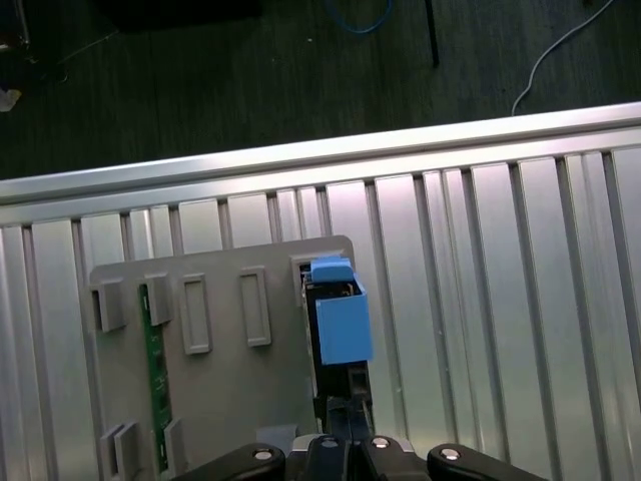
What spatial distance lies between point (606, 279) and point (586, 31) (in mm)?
1245

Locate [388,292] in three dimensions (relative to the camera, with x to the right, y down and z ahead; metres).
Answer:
(0.054, 0.038, 0.320)

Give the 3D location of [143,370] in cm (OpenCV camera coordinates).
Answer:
(-13.7, 9.7, 30.5)

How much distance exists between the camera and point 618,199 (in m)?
0.325

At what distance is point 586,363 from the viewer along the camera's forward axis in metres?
0.320

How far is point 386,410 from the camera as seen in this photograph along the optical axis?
0.314 m

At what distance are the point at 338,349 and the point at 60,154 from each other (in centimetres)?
127.7

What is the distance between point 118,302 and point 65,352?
65mm

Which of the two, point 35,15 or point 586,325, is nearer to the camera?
point 586,325

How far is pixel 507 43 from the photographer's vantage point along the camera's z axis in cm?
118.6

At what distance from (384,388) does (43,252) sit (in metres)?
0.292

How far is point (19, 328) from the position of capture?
310 millimetres

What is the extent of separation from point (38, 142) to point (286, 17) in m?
0.813

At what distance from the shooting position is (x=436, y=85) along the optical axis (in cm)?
116.9

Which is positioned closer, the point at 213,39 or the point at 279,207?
the point at 279,207

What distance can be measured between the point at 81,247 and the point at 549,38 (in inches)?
54.93

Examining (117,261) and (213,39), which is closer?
(117,261)

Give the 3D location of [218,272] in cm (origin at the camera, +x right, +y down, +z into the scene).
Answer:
(-7.9, 2.1, 30.7)

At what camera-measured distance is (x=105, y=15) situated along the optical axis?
114.7 cm

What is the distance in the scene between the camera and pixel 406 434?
31.7cm

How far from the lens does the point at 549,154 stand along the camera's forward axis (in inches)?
12.80
